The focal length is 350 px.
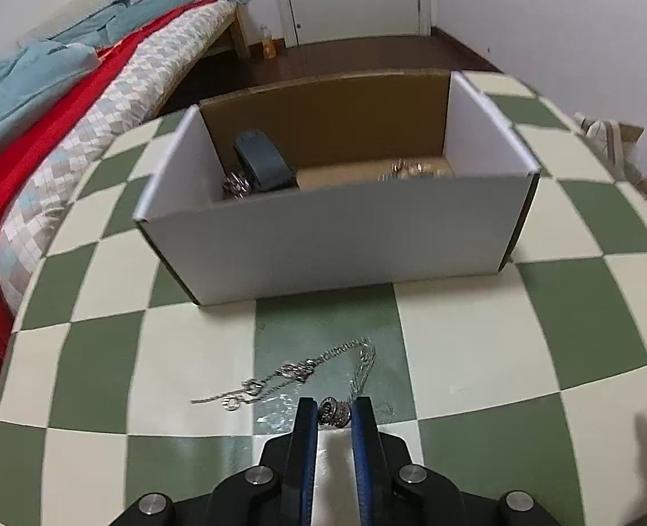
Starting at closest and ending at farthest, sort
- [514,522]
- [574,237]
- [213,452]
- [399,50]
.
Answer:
[514,522], [213,452], [574,237], [399,50]

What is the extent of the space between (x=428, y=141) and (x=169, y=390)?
0.752 ft

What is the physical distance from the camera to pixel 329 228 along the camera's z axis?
14.4cm

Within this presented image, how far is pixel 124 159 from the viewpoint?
0.326 m

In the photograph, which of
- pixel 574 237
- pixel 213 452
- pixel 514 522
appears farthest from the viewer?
pixel 574 237

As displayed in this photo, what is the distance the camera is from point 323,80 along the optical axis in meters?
0.199

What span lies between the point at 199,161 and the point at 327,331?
13.0 cm

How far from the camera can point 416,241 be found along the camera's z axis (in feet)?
0.503

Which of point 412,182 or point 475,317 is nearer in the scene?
point 412,182

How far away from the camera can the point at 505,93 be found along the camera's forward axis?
0.316 metres

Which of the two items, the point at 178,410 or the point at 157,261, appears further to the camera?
the point at 157,261

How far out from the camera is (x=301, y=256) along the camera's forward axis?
6.21 inches

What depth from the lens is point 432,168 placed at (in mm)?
233

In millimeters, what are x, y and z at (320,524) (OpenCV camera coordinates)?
(-2, 103, 110)

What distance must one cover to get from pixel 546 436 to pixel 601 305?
8.8 centimetres

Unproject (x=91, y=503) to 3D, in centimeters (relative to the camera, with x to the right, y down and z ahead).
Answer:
(-12.4, 11.8, 11.7)

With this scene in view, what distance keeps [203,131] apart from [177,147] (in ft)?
0.143

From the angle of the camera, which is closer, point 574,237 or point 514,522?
point 514,522

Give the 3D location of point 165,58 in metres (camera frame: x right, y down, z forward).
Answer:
(-0.381, -0.516, 0.680)

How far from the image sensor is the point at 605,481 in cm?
9.5

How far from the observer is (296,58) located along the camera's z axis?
5.552ft

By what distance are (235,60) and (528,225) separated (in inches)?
86.51

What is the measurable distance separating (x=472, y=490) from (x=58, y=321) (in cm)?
27.6
